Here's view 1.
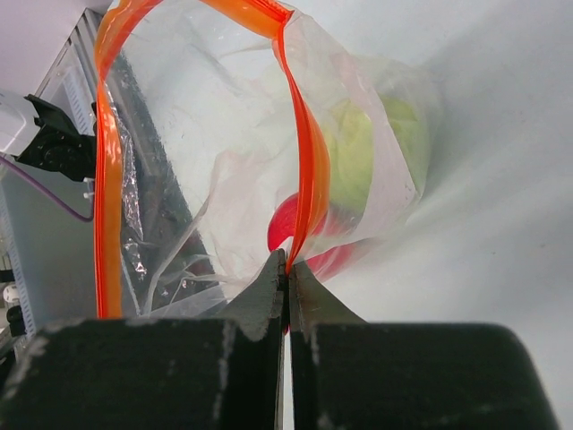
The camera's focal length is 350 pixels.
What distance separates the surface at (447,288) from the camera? Approximately 305 millimeters.
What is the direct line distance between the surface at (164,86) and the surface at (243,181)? The distance is about 220 millimeters.
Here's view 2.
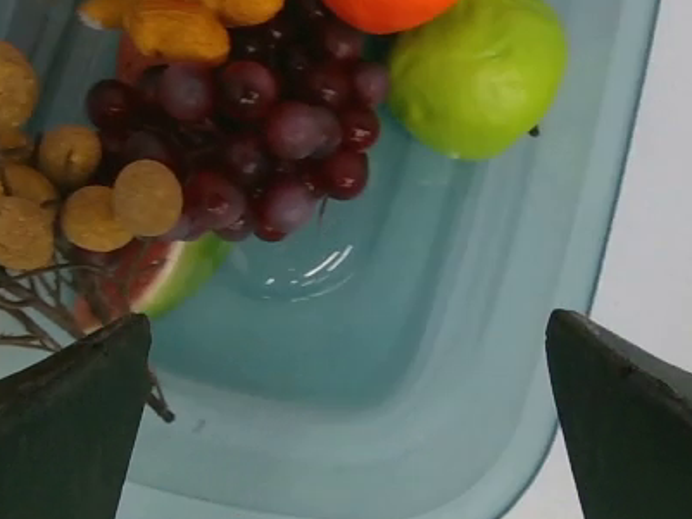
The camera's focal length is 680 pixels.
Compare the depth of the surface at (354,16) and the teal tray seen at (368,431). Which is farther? My answer is the teal tray seen at (368,431).
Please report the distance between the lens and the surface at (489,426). About 328 millimeters.
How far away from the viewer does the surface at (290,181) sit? About 244 millimeters.
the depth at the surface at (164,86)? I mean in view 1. It's roughly 532 millimeters from the lens.
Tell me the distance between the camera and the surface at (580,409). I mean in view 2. Roughly 127 millimeters from the viewpoint.
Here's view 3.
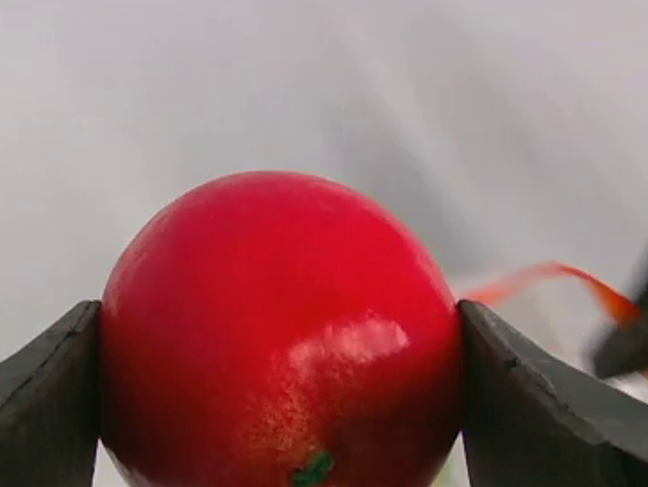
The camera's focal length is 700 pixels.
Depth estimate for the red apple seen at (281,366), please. Somewhere near 109 millimeters.
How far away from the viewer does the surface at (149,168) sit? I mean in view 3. 474 millimeters.
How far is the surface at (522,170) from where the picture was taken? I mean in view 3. Somewhere near 560 millimeters.
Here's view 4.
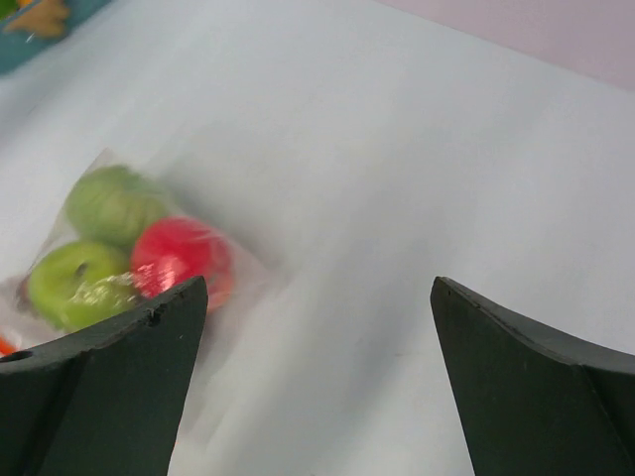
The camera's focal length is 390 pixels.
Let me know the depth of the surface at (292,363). 393 millimeters from the camera.
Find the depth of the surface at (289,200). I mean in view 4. Its depth is about 455 millimeters.
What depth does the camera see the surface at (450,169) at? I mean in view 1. Close to 306 millimeters.
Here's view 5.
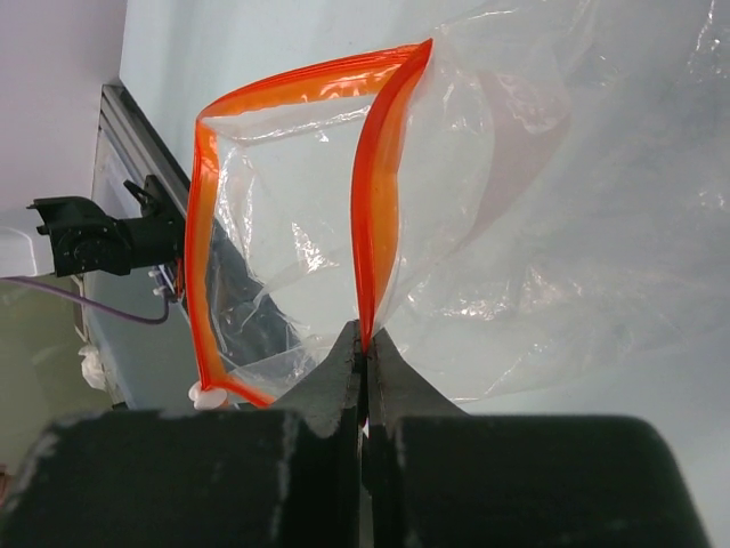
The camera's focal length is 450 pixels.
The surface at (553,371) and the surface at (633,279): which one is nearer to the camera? The surface at (633,279) is nearer.
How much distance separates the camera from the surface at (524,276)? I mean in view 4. The depth is 401 millimeters.
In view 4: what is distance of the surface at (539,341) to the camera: Approximately 85 millimeters.
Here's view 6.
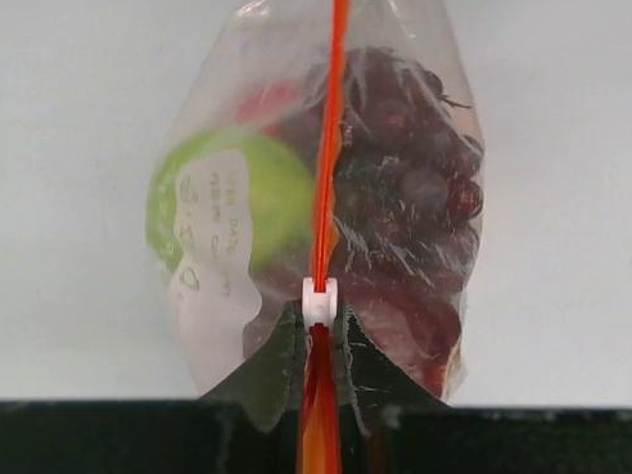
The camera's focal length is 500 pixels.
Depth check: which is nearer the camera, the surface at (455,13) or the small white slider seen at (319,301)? The nearer one is the small white slider seen at (319,301).
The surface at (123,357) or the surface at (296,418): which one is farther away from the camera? It would be the surface at (123,357).
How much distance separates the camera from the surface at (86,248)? About 372 millimeters from the camera.
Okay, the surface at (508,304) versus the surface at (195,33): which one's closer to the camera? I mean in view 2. It looks like the surface at (195,33) is nearer.
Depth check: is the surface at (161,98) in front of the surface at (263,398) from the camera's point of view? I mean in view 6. No.
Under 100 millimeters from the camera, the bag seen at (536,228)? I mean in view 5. No.
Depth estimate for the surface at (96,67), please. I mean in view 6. About 363 millimeters from the camera.
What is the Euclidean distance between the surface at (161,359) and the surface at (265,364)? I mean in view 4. Around 303 millimeters, point to point.
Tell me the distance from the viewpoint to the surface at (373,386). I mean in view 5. 92 millimeters, roughly.
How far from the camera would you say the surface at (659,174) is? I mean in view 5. The camera is 216 millimeters from the surface at (659,174).
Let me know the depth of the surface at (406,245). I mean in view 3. About 129 millimeters.
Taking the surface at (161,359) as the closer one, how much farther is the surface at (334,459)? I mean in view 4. 250 millimeters farther.
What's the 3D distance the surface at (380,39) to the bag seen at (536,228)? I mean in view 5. My estimate is 177 millimeters.
